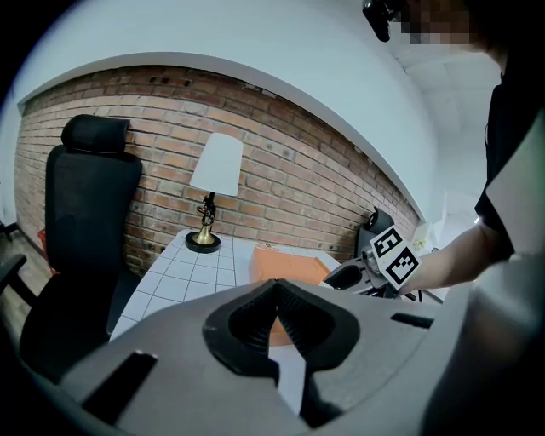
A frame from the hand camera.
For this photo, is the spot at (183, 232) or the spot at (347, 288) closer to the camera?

spot at (347, 288)

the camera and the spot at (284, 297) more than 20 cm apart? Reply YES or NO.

NO

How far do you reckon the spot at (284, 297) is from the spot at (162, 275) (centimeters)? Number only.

32.7

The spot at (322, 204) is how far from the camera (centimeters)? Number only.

70.6

